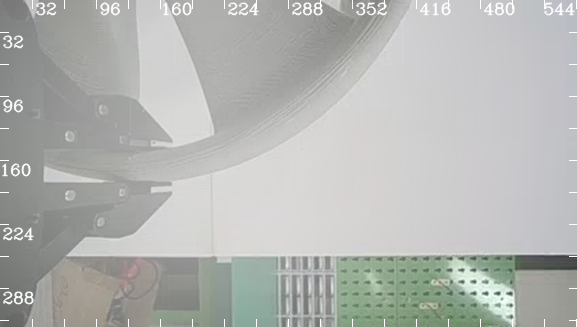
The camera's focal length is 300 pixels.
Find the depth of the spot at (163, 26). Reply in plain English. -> Somewhere near 389 mm.
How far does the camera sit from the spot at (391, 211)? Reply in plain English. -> Close to 378 mm.
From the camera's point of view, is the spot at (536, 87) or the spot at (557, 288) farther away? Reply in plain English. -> It's the spot at (557, 288).
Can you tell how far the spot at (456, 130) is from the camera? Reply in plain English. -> Roughly 375 mm from the viewpoint.
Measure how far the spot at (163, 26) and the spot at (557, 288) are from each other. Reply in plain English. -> Approximately 1785 mm.
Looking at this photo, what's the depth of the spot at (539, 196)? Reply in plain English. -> Around 371 mm.
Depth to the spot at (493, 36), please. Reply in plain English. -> Estimated at 373 mm.
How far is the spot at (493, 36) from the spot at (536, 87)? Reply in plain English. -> My estimate is 86 mm.
